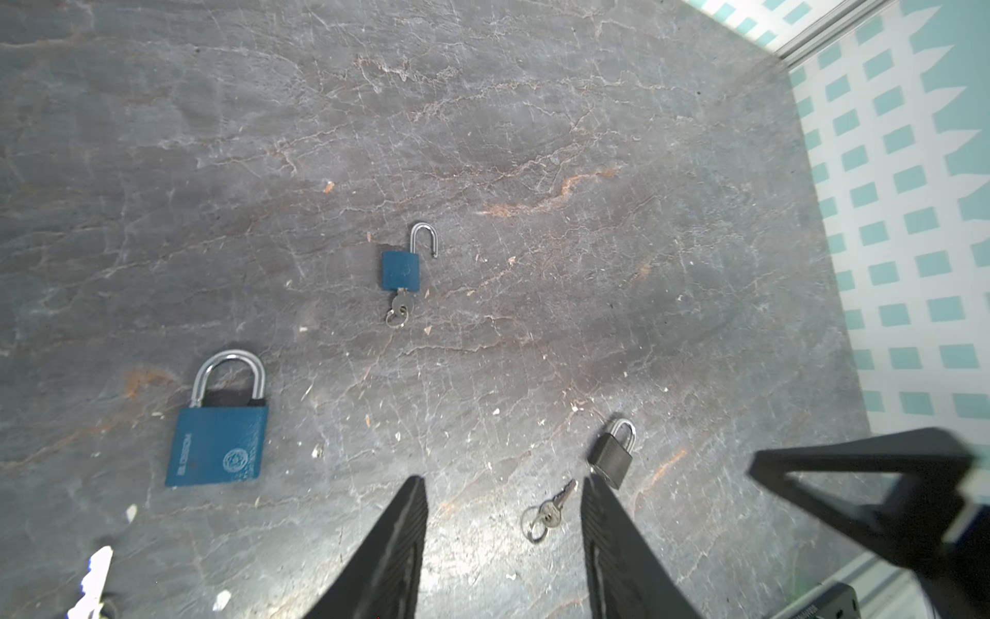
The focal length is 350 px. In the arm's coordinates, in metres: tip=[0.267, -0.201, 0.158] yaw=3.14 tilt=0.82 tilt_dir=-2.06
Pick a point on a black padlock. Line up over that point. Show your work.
Black padlock: at (614, 455)
Going straight down, the gripper lands at: (394, 434)
Offset right in the picture ≈ 0.172 m
Offset up in the picture ≈ -0.024 m
Picture right, in the arm's axes = (cos(yaw), sin(yaw)) = (cos(3.14), sin(3.14)) = (-1.000, 0.002)
Picture up, in the arm's axes = (-sin(yaw), cos(yaw)) = (-0.002, -1.000)
Move = offset right × picture right + offset up × picture up = 0.172 × (-1.000, 0.002) + (-0.024) × (-0.002, -1.000) = (-0.172, 0.024) m
Target = tip + move = (0.267, -0.201) + (-0.172, 0.024) = (0.095, -0.177) m
Length of the move = √((-0.172)² + 0.024²) = 0.174 m
Lined up already (within 0.02 m)? 0.174 ≥ 0.02, so no
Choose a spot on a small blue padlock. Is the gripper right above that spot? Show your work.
Small blue padlock: at (400, 271)
Going straight down, the gripper lands at: (394, 434)
Offset right in the picture ≈ -0.004 m
Offset up in the picture ≈ 0.100 m
Picture right, in the arm's axes = (cos(yaw), sin(yaw)) = (cos(3.14), sin(3.14)) = (-1.000, 0.002)
Picture up, in the arm's axes = (-sin(yaw), cos(yaw)) = (-0.002, -1.000)
Move = offset right × picture right + offset up × picture up = -0.004 × (-1.000, 0.002) + 0.100 × (-0.002, -1.000) = (0.004, -0.100) m
Target = tip + move = (0.267, -0.201) + (0.004, -0.100) = (0.271, -0.301) m
Length of the move = √(0.004² + (-0.100)²) = 0.100 m
Lined up (within 0.02 m)? 0.100 ≥ 0.02, so no
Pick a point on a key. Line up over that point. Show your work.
Key: at (398, 308)
Going straight down, the gripper lands at: (394, 434)
Offset right in the picture ≈ -0.003 m
Offset up in the picture ≈ 0.077 m
Picture right, in the arm's axes = (cos(yaw), sin(yaw)) = (cos(3.14), sin(3.14)) = (-1.000, 0.002)
Picture up, in the arm's axes = (-sin(yaw), cos(yaw)) = (-0.002, -1.000)
Move = offset right × picture right + offset up × picture up = -0.003 × (-1.000, 0.002) + 0.077 × (-0.002, -1.000) = (0.003, -0.077) m
Target = tip + move = (0.267, -0.201) + (0.003, -0.077) = (0.270, -0.278) m
Length of the move = √(0.003² + (-0.077)²) = 0.077 m
Lined up already (within 0.02 m)? 0.077 ≥ 0.02, so no
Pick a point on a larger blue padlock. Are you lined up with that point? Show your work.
Larger blue padlock: at (217, 445)
Going straight down, the gripper lands at: (394, 434)
Offset right in the picture ≈ -0.090 m
Offset up in the picture ≈ 0.002 m
Picture right, in the arm's axes = (cos(yaw), sin(yaw)) = (cos(3.14), sin(3.14)) = (-1.000, 0.002)
Picture up, in the arm's axes = (-sin(yaw), cos(yaw)) = (-0.002, -1.000)
Move = offset right × picture right + offset up × picture up = -0.090 × (-1.000, 0.002) + 0.002 × (-0.002, -1.000) = (0.090, -0.002) m
Target = tip + move = (0.267, -0.201) + (0.090, -0.002) = (0.357, -0.203) m
Length of the move = √(0.090² + (-0.002)²) = 0.090 m
Lined up (within 0.02 m)? 0.090 ≥ 0.02, so no
